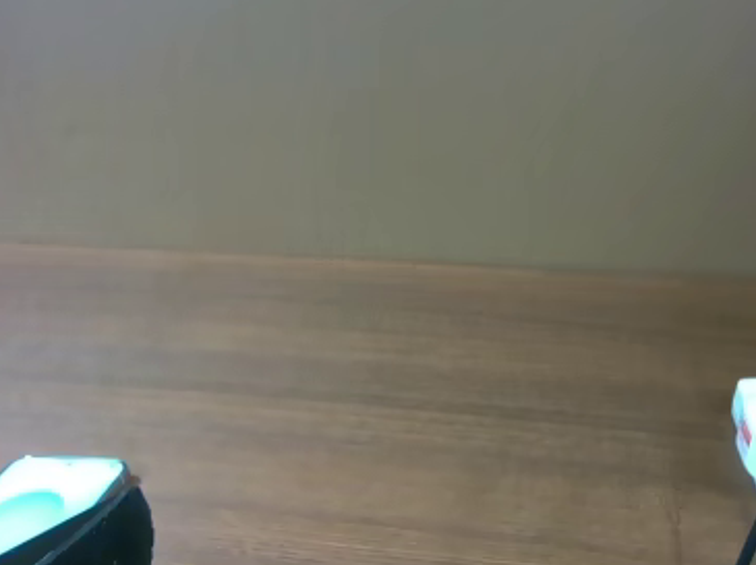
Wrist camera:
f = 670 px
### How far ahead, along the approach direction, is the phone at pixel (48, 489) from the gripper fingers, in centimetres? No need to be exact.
20cm

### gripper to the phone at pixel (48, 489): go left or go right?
left

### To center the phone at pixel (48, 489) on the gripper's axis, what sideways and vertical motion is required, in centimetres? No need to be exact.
23cm left, 17cm down

